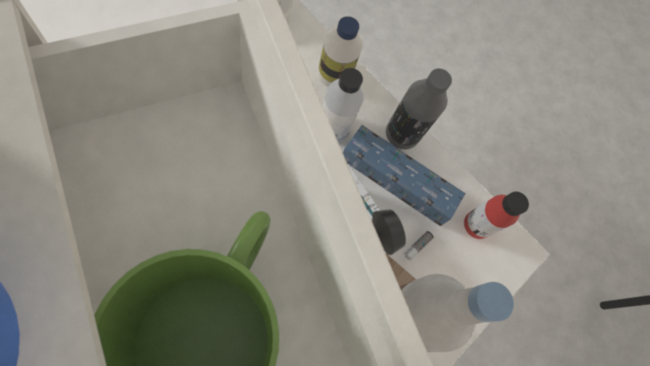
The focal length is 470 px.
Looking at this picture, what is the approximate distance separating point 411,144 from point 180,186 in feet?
1.523

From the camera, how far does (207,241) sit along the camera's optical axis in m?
0.313

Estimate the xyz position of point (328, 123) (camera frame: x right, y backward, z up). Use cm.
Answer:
(0.2, -24.7, 3.1)

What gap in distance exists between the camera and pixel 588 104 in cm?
193.4

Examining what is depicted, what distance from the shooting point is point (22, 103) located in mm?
216

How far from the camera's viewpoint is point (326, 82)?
74.8 cm

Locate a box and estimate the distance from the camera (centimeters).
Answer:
[402,176], 67.7 centimeters

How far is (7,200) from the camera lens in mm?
202

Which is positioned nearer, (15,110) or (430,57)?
(15,110)

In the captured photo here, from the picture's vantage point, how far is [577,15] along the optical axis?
2.086m

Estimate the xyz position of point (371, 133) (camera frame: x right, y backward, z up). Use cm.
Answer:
(6.9, -69.3, 7.3)

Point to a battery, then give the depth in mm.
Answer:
(418, 245), 676 mm

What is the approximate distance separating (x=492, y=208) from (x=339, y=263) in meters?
0.445

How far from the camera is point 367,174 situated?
706 mm

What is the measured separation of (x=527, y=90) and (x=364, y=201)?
5.079ft

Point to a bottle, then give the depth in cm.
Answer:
[495, 214], 62.7 cm

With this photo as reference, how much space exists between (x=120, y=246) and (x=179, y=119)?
0.097 metres

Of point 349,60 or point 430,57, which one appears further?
point 430,57

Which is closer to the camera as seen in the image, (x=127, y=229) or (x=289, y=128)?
(x=289, y=128)

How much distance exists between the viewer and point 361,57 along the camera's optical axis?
72.96 inches
